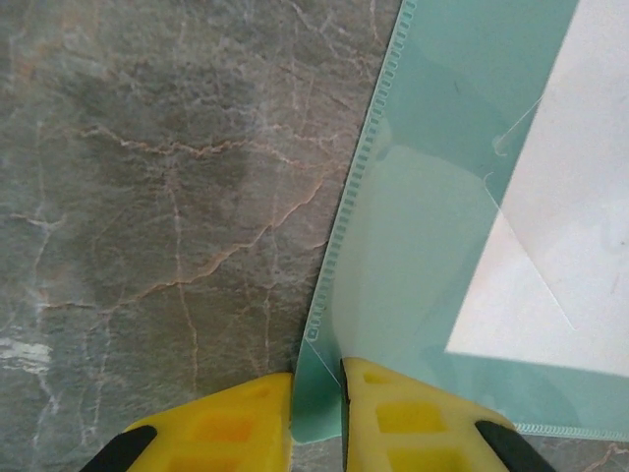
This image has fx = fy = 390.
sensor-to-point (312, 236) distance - 85 mm
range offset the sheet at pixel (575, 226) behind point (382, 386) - 30 mm
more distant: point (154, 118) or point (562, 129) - Point (562, 129)
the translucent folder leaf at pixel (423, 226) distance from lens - 92 mm
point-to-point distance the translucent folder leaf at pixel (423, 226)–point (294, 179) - 34 mm
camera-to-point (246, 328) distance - 85 mm
